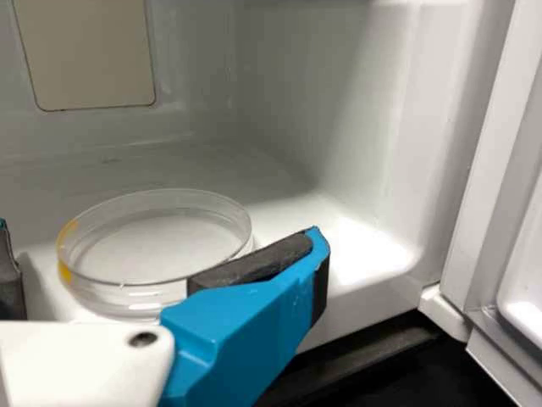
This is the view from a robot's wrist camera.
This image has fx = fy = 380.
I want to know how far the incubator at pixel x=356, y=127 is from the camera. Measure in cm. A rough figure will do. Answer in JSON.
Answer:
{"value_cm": 23}
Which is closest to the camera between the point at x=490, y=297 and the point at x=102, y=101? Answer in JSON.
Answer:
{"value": "point at x=490, y=297"}
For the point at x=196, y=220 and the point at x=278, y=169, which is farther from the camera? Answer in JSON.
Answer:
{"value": "point at x=278, y=169"}
